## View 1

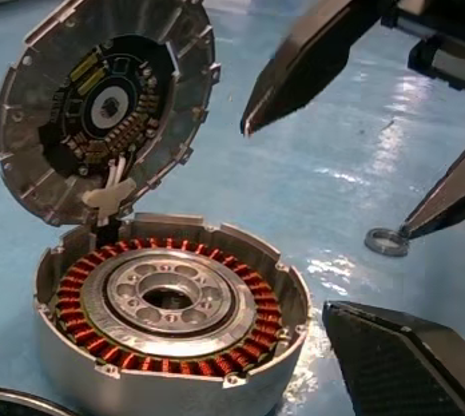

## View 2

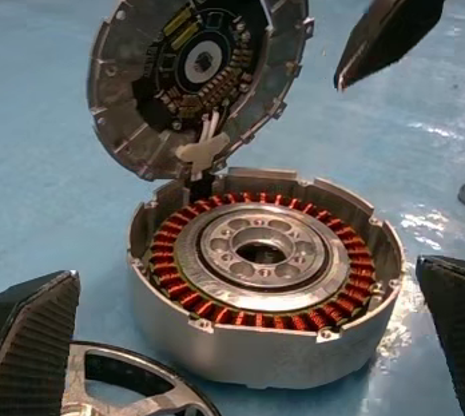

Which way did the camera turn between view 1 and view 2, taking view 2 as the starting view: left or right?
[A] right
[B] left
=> A
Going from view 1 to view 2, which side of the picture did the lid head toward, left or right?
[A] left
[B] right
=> B
